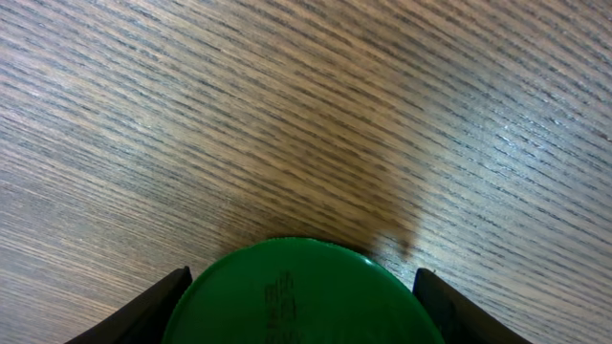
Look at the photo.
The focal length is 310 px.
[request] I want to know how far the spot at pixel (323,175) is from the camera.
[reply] It's roughly 8.9 centimeters from the lens.
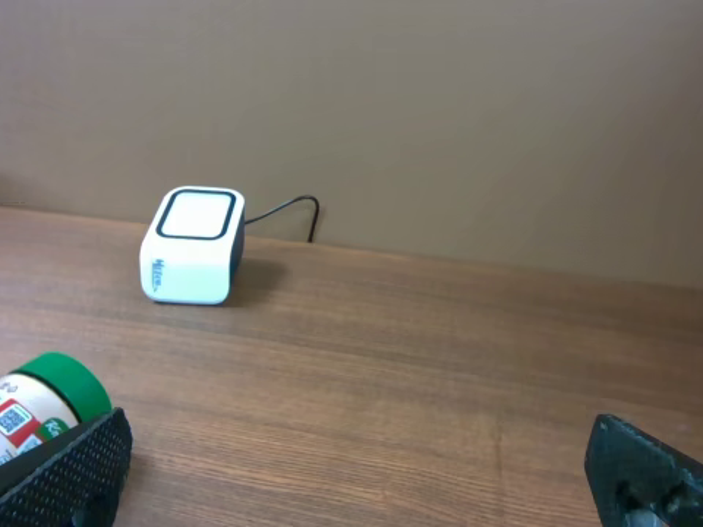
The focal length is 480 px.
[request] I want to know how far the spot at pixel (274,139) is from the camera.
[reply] It's roughly 59.4 centimeters from the lens.
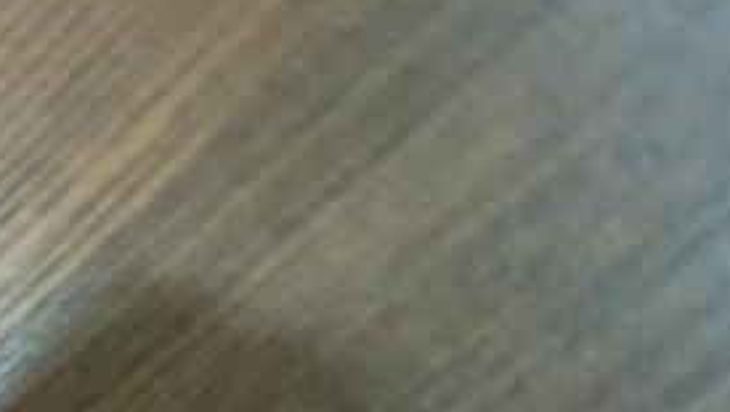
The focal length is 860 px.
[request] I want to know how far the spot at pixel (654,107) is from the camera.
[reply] It's roughly 14.8 centimeters from the lens.
